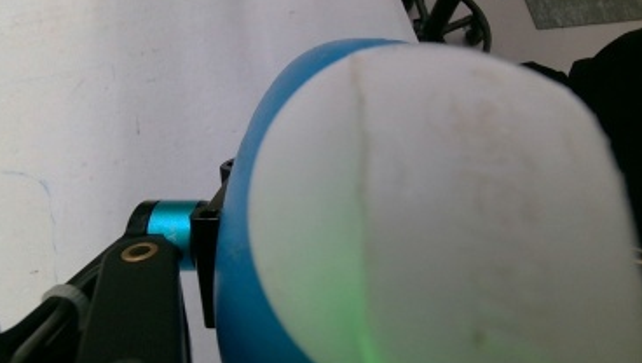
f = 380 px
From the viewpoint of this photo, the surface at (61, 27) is 0.305 metres away.
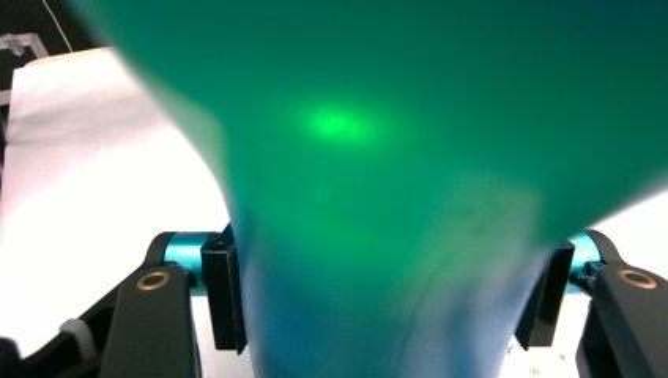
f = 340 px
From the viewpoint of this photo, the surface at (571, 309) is 0.150 metres away.
